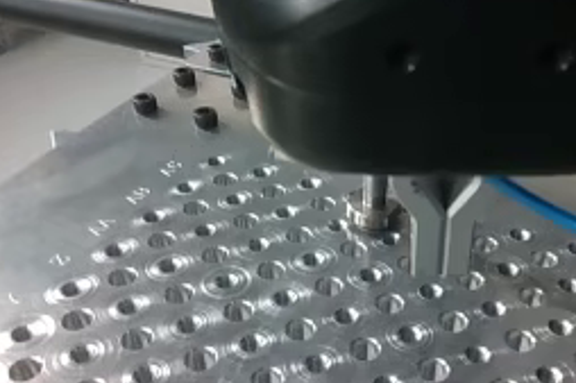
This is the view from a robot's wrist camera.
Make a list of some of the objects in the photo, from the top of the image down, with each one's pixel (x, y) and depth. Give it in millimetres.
black socket head bolt: [184, 78], 320 mm
black socket head bolt: [146, 105], 297 mm
black socket head bolt: [207, 118], 289 mm

